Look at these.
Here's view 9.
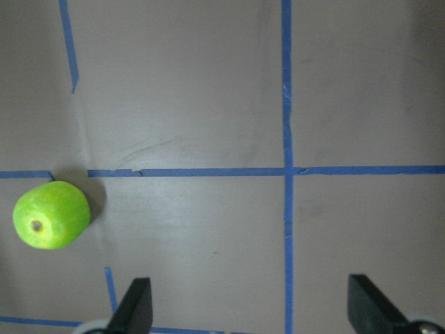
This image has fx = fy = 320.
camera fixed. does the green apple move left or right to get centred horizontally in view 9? right
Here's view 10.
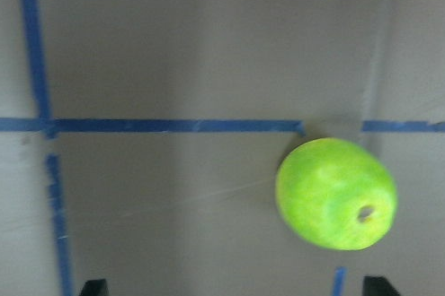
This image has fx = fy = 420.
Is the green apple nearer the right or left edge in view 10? right
